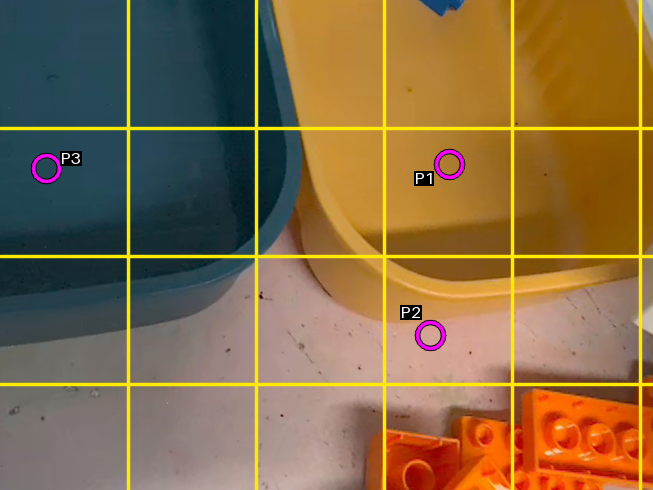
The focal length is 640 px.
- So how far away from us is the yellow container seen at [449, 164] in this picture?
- approximately 32.0 cm
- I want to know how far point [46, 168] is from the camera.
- approximately 26.8 cm
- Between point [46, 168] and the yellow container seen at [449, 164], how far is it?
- approximately 18.4 cm
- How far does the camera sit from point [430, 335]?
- approximately 28.6 cm
